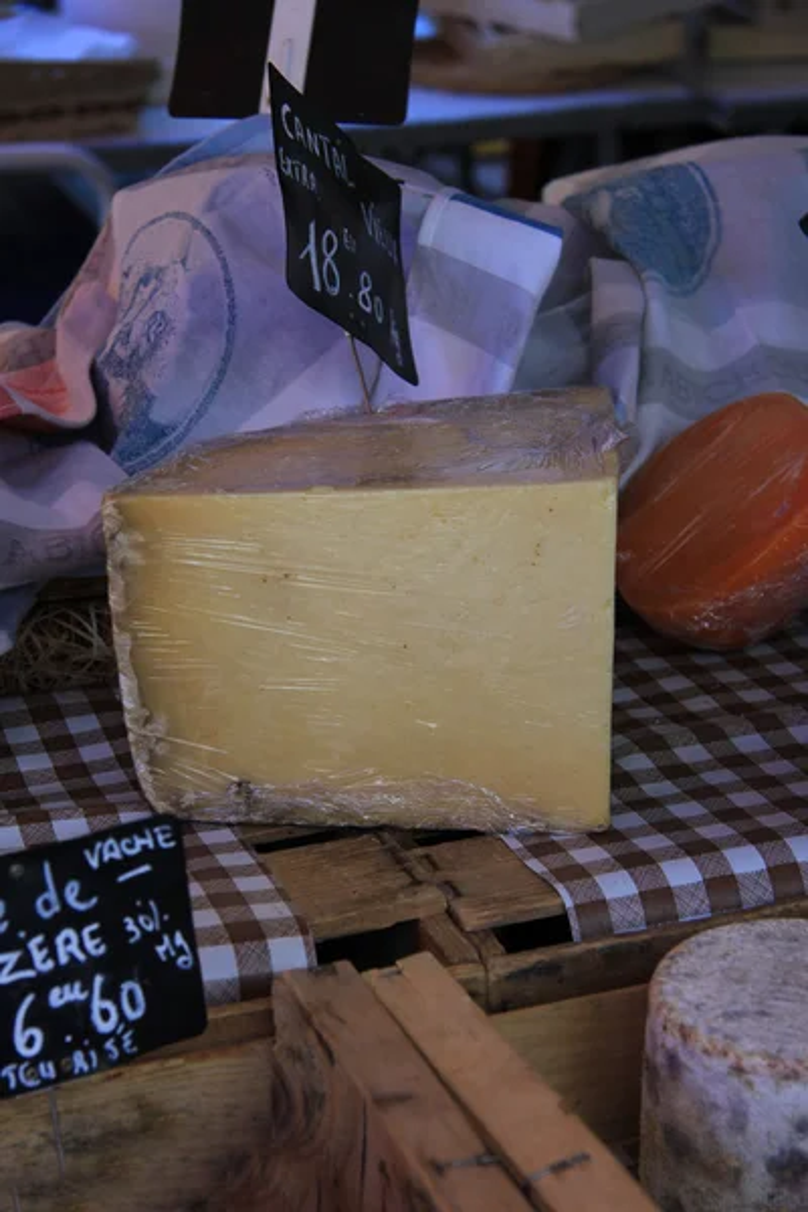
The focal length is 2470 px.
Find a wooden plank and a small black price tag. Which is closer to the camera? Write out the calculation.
Wooden plank: at (380, 1105), depth ≈ 82.6 cm
Small black price tag: at (342, 231), depth ≈ 108.2 cm
Depths: 82.6 < 108.2
Closer: wooden plank
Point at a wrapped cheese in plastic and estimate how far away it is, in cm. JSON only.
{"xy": [376, 617], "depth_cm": 99.1}
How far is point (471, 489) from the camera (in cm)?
97.1
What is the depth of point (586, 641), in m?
0.987
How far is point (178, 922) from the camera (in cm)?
83.6
